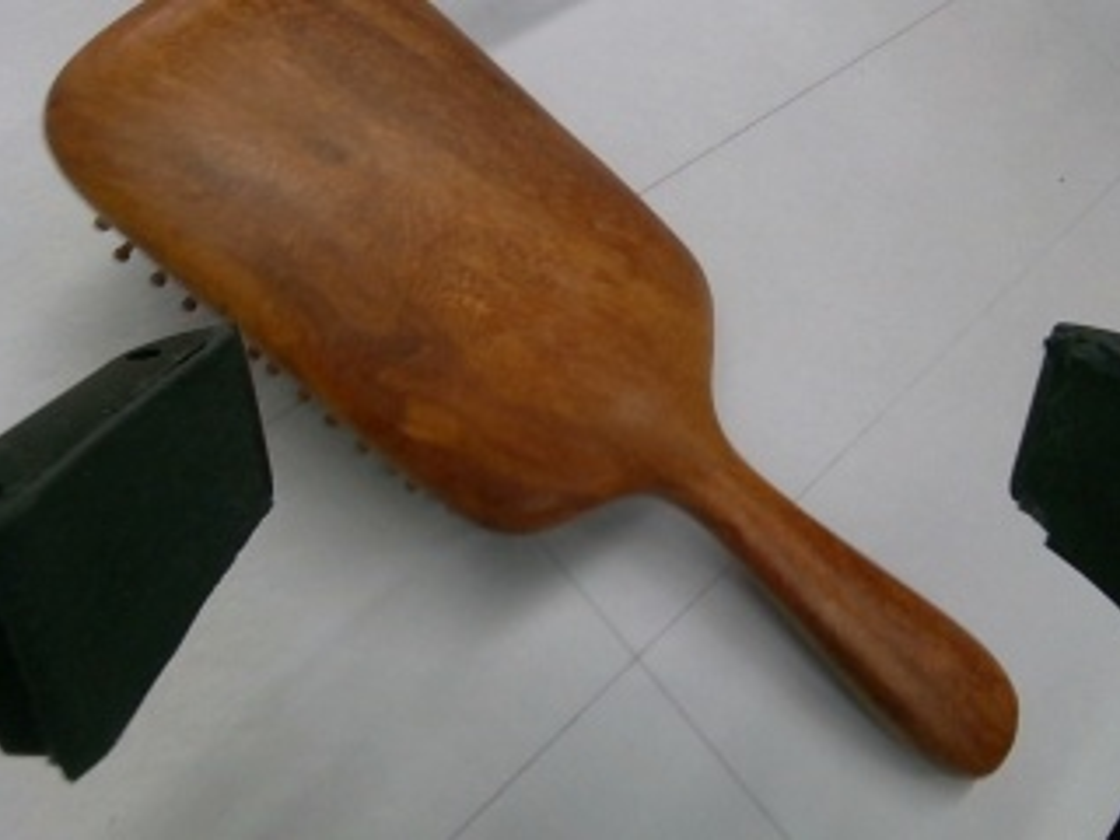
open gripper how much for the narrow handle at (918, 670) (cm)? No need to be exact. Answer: 2 centimeters.
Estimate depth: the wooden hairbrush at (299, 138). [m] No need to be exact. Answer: 0.14 meters.
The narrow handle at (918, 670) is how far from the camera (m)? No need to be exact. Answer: 0.17 meters.
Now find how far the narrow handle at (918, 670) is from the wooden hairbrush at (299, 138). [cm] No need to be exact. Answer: 17 centimeters.
